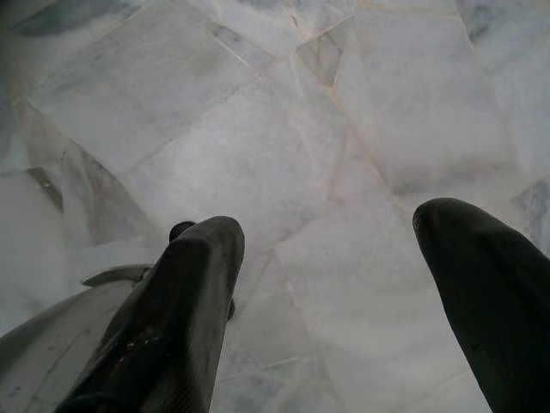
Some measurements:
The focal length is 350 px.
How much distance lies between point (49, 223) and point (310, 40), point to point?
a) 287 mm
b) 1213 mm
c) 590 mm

c

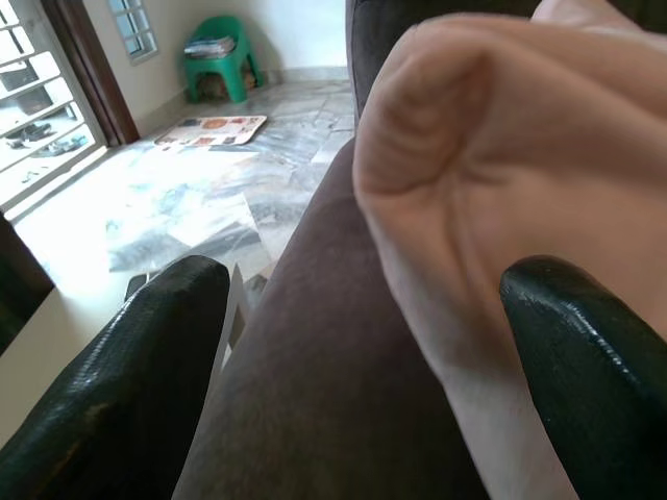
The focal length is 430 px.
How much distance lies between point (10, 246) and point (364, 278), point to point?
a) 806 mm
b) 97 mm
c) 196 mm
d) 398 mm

a

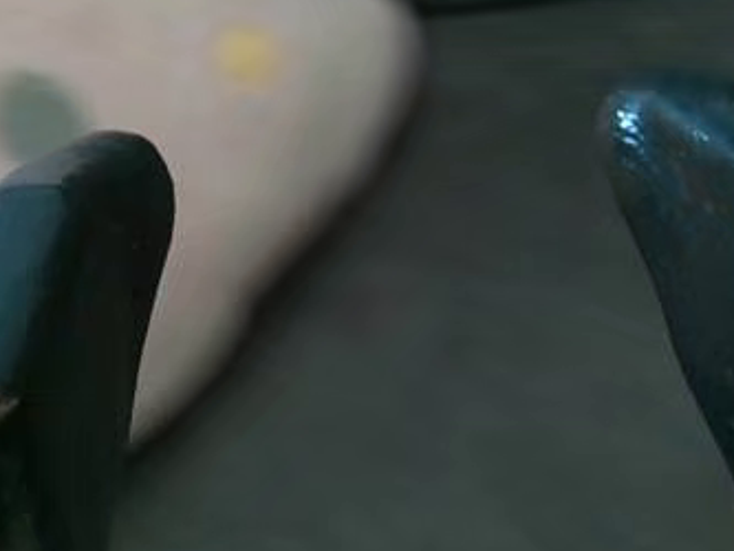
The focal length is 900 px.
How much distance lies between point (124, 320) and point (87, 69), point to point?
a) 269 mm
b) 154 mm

a

